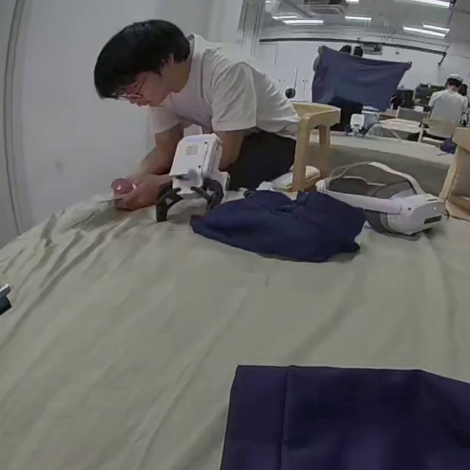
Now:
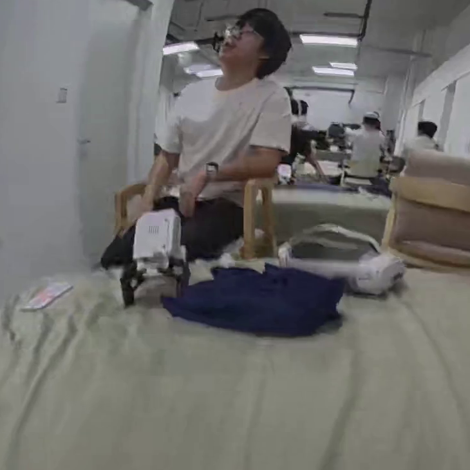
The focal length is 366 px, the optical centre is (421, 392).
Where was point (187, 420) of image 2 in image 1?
[167, 320]
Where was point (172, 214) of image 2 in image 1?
[212, 138]
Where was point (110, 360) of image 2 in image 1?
[123, 264]
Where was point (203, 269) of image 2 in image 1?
[240, 193]
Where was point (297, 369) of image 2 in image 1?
[292, 287]
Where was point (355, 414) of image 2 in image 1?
[331, 335]
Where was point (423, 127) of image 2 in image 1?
out of view
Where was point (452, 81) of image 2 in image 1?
out of view
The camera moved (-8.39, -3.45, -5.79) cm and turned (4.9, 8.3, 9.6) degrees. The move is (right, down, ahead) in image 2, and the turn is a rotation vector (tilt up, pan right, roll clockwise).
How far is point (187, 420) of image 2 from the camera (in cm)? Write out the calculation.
In image 1: (167, 320)
Lens distortion: too large to triangulate
Estimated depth ~ 38.1 cm
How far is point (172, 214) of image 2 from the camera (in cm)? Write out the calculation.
In image 1: (212, 138)
Lens distortion: too large to triangulate
Estimated depth ~ 61.1 cm
